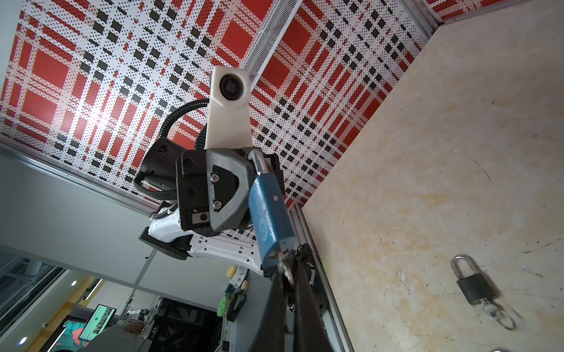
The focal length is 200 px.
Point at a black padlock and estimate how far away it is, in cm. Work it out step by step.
Pixel: (474, 286)
Edge pixels: (459, 286), (480, 273)
Size in pixels = sqrt((480 - 459)^2 + (286 - 273)^2) = 25 px
Physical size ≈ 3.2 cm
Depth = focal length * physical size / size in pixels = 200 * 3.2 / 25 = 25.6 cm
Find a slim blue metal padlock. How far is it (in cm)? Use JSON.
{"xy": [273, 226], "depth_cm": 8.7}
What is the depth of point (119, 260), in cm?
81.2
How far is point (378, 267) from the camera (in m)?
0.406
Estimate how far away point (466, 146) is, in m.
0.373
